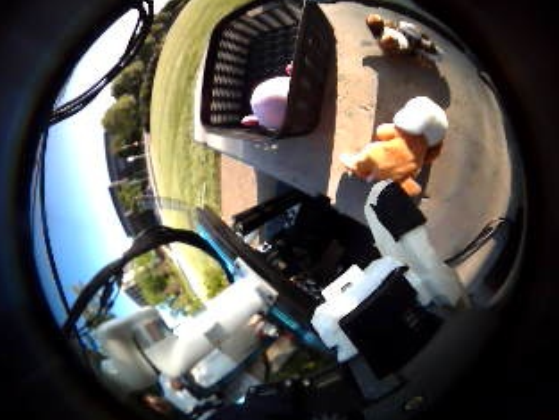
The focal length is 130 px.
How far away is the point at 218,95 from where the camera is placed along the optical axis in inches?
11.31

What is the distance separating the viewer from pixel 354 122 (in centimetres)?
21.7

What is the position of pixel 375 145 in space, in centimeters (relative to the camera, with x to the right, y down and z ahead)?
(14.7, -9.7, 16.6)

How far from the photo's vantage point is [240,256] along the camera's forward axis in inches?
12.16

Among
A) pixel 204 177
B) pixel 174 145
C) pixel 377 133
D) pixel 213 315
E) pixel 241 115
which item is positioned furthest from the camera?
pixel 174 145

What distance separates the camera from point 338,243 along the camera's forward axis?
0.349 m

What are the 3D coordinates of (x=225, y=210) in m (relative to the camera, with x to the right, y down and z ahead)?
(-0.747, 0.002, 1.812)

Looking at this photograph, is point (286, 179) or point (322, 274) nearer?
point (322, 274)

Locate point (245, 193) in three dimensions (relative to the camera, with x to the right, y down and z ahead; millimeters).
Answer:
(-359, -170, 1403)

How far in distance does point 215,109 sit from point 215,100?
0.089ft

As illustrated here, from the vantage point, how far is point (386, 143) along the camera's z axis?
0.150 meters

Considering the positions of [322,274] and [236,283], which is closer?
[322,274]

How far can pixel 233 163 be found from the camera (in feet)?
4.443

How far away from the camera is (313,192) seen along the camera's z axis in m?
0.347

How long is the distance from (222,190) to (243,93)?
151.2 cm

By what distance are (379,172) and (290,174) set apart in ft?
0.764

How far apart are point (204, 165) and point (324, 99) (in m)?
1.994

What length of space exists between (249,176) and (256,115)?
3.506 ft

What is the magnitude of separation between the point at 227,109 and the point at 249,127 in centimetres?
9.1

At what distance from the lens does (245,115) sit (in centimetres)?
36.6

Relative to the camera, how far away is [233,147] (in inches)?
18.39

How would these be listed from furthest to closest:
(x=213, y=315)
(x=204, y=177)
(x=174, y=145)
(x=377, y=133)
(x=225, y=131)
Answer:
(x=174, y=145)
(x=204, y=177)
(x=225, y=131)
(x=213, y=315)
(x=377, y=133)

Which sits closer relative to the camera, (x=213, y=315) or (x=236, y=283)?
(x=213, y=315)
